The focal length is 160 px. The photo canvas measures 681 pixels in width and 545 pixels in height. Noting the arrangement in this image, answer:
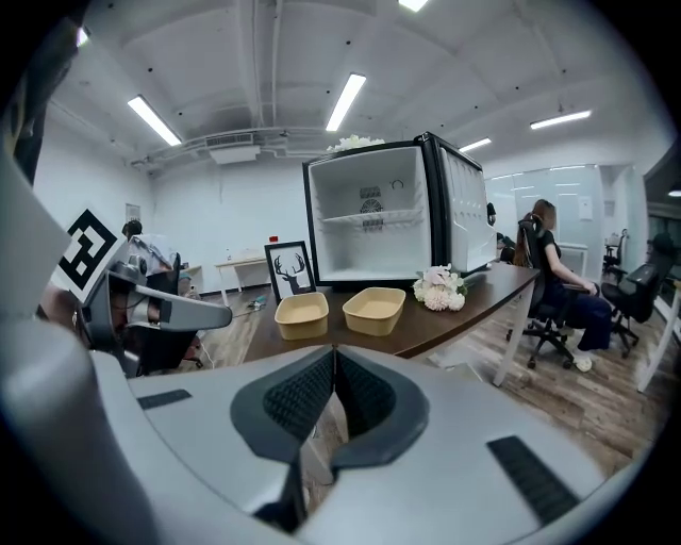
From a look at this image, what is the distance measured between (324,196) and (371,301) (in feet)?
1.465

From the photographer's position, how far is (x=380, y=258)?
2.325 feet

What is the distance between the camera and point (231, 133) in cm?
209.8

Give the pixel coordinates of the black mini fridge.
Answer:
(374, 220)

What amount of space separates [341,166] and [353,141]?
109mm

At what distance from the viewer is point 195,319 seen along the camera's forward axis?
4.80 inches

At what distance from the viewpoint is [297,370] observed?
71mm

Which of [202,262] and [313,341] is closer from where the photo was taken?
[313,341]

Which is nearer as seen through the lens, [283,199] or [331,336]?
[331,336]

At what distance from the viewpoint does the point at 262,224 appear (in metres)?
3.269

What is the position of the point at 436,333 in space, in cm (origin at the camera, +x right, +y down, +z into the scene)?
(19.6, 13.0, 27.6)

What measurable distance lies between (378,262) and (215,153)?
3753mm

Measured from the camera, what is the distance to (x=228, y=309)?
0.525 feet

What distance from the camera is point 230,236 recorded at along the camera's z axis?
311.0 centimetres

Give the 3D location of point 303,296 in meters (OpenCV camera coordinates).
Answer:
(-0.100, 0.085, 0.469)

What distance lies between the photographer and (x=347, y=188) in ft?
2.276

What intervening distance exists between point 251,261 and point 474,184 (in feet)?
9.388

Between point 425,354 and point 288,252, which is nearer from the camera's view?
point 425,354
